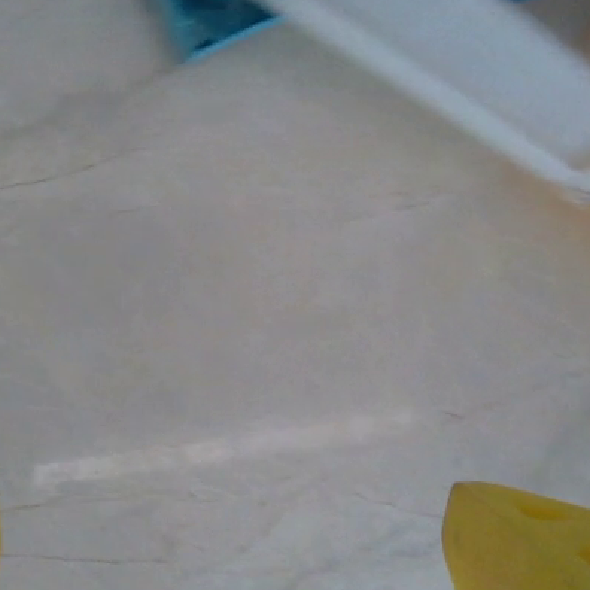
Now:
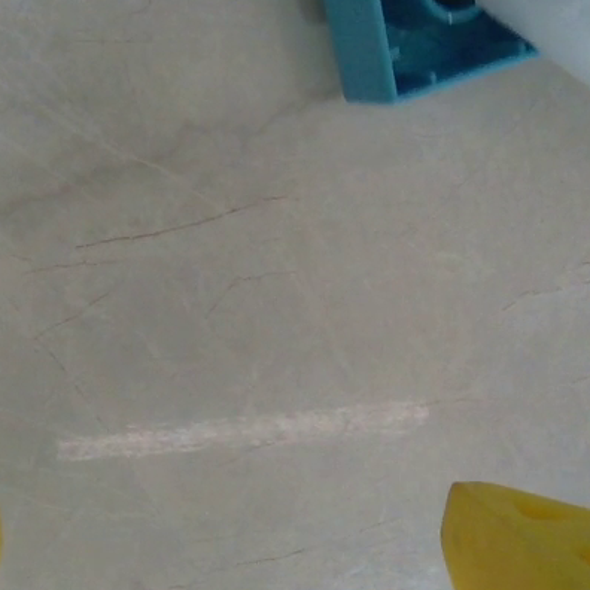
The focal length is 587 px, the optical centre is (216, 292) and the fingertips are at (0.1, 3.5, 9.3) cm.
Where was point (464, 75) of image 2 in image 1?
[236, 34]
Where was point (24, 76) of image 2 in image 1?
out of view
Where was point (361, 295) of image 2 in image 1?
[215, 223]
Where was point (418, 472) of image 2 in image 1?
[285, 371]
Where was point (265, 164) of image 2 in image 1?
[126, 124]
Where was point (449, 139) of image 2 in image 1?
[266, 99]
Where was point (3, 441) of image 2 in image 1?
out of view
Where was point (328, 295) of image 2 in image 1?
[189, 224]
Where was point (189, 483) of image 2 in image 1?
[97, 380]
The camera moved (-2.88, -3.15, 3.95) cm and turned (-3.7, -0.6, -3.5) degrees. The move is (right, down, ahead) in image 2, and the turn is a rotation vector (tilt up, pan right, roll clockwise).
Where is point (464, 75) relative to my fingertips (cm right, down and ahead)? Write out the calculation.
Match in image 1: (236, 34)
Lens distortion: small
With the camera's turn undone = (236, 34) rotated by (3.7, 0.6, 3.5) degrees = (260, -11)
Parallax in x = 260 - 464 = -204 px
Pixels from centre = 260 - 216 = 44 px
Depth = (focal length · move right - pixels from centre · move ahead) / parallax = (587 · (-2.88) - 44 · 3.95) / (-204) = (-1690.56 - 173.8) / (-204) = -1864.36 / (-204) = 9.1 cm
Right of the camera = (x - centre x) · depth / focal length = (464 - 216) · 9.1 / 587 = 3.8 cm
Down from the camera = (y - centre y) · depth / focal length = (75 - 292) · 9.1 / 587 = -3.4 cm
From the fingertips = (right, down, depth) - fingertips = (3.8, -3.4, 9.1) - (0.1, 3.5, 9.3) = (3.7, -6.9, -0.2) cm
Would the fingertips close on that exact spot? no
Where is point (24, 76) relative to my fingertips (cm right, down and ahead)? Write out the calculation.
Match in image 1: out of view, so can't triangulate
Depth by eye ≈ 10.2 cm
Right of the camera = (x - centre x) · depth / focal length = (24 - 216) · 10.2 / 587 = -3.3 cm
Down from the camera = (y - centre y) · depth / focal length = (76 - 292) · 10.2 / 587 = -3.8 cm
From the fingertips = (right, down, depth) - fingertips = (-3.3, -3.8, 10.2) - (0.1, 3.5, 9.3) = (-3.4, -7.3, 0.9) cm
Would the fingertips close on that exact spot? no
